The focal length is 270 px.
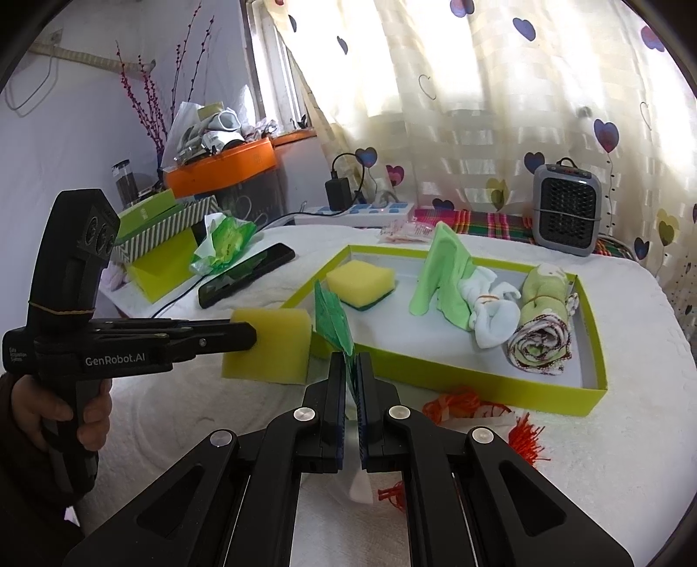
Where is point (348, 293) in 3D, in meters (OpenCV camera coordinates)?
(0.002, 0.001, 0.263)

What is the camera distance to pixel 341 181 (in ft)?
1.683

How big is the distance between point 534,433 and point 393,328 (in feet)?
0.501

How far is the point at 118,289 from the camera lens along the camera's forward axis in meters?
0.540

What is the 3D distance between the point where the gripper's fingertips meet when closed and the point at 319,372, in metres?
0.098

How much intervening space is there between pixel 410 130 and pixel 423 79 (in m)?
0.112

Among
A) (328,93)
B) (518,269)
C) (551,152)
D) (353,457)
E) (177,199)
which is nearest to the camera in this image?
(353,457)

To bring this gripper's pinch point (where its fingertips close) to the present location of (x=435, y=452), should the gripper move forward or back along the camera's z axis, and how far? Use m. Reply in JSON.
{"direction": "back", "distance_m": 0.071}

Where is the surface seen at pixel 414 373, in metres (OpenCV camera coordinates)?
(0.047, 0.056, 0.178)

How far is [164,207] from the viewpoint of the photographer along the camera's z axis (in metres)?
0.410

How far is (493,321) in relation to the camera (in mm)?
171

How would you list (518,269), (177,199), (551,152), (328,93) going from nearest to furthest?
(518,269) → (551,152) → (328,93) → (177,199)

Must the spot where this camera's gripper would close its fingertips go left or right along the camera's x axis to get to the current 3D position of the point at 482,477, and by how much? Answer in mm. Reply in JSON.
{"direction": "right", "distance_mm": 33}

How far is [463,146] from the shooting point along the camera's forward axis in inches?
16.72

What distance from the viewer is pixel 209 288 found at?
1.225ft

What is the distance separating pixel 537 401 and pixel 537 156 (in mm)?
439

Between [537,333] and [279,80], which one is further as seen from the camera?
[279,80]

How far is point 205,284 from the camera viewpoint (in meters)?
0.392

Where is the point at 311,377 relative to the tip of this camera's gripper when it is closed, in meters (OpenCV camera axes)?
(-0.031, 0.034, 0.086)

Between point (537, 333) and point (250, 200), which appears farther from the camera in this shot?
point (250, 200)

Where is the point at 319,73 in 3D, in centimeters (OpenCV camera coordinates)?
(-5.6, -46.0, 42.2)

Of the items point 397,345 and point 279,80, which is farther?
point 279,80

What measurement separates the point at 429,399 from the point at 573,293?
0.192m

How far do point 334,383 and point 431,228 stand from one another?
37.7 cm

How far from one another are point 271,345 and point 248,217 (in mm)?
536

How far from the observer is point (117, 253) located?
34.5cm

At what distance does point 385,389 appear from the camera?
93mm
